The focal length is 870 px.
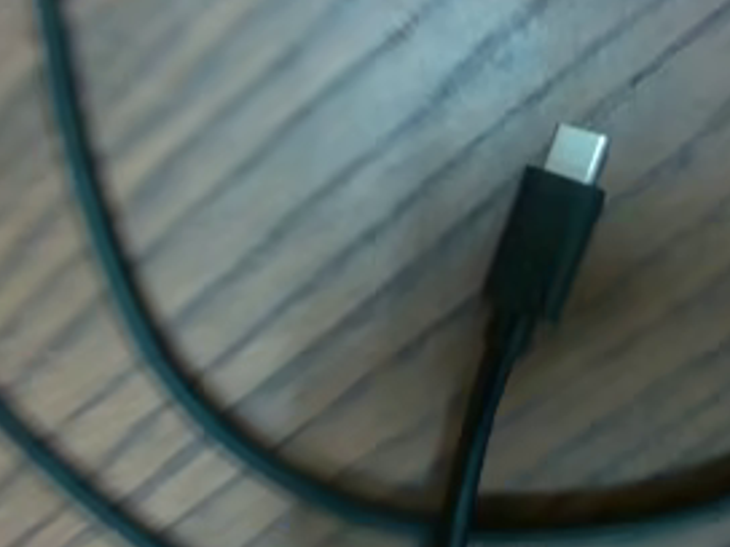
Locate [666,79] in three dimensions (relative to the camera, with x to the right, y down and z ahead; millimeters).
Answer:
(44, -28, 127)

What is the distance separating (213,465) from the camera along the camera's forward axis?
14.6 cm

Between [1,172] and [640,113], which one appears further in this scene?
[1,172]

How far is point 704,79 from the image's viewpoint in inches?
4.98

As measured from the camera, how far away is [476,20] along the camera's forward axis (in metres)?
0.132

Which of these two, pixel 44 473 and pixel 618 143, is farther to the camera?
pixel 44 473

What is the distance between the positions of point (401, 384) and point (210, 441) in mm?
34

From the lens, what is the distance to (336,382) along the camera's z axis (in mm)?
141

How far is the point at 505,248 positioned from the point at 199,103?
54 mm

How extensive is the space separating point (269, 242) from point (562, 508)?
0.063 metres

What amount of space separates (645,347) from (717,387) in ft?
0.040

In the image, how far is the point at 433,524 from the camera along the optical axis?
139 mm

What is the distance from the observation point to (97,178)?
145 millimetres

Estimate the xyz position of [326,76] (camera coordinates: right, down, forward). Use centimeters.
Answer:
(-0.6, -3.0, 13.7)

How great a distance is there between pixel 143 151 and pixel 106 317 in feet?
0.094

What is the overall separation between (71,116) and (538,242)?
0.078 metres

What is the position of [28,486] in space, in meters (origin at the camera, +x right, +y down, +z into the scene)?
(-0.060, 0.038, 0.153)

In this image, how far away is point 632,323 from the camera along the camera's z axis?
131 millimetres

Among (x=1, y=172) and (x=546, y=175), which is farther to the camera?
(x=1, y=172)

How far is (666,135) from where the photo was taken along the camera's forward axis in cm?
12.8

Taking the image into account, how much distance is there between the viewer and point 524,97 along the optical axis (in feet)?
0.431
